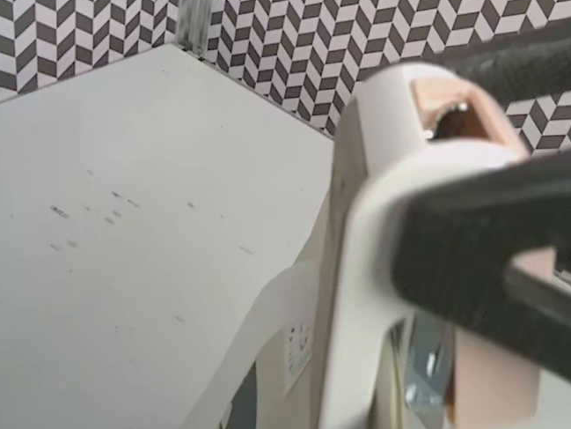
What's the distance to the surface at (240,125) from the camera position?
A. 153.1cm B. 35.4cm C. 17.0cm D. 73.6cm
D.
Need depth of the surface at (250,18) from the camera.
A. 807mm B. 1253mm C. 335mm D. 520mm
A.
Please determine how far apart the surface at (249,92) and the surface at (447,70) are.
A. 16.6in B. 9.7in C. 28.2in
C.
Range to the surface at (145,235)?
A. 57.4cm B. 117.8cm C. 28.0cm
A.
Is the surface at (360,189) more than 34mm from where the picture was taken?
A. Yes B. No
A.
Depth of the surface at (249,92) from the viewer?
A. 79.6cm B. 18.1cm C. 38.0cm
A.
